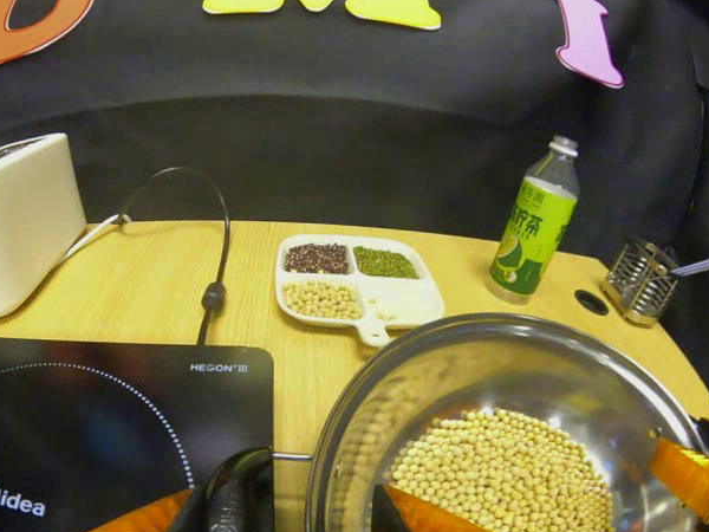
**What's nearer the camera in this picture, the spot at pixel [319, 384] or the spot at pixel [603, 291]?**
The spot at pixel [319, 384]

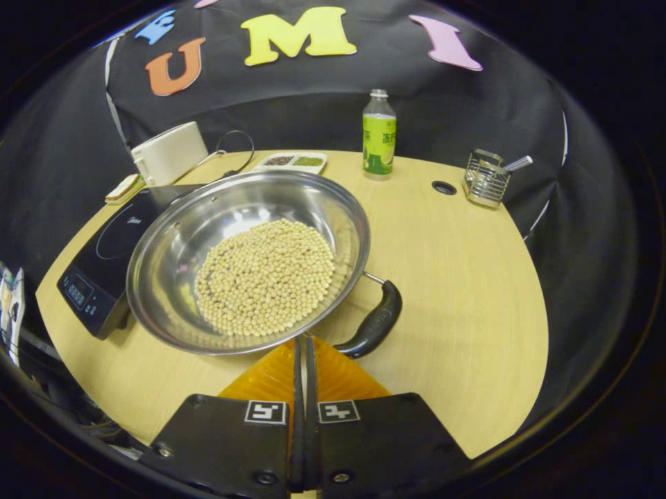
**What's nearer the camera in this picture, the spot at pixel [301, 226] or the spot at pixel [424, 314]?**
The spot at pixel [424, 314]

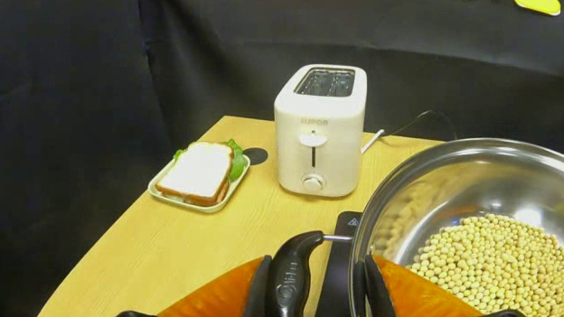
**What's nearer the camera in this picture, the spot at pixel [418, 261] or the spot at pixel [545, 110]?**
The spot at pixel [418, 261]

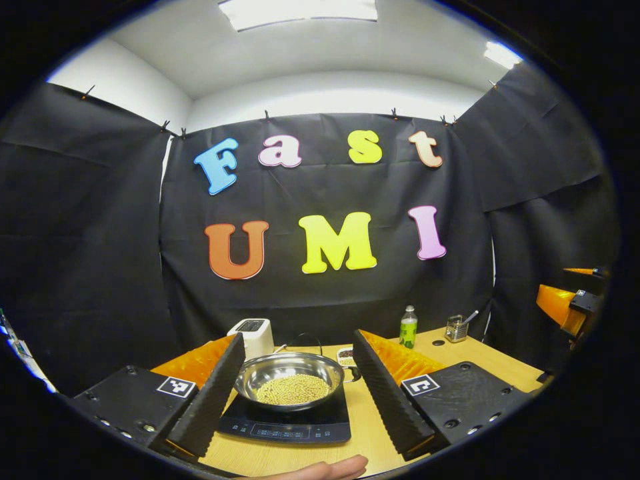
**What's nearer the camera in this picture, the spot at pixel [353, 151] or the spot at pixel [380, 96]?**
The spot at pixel [353, 151]

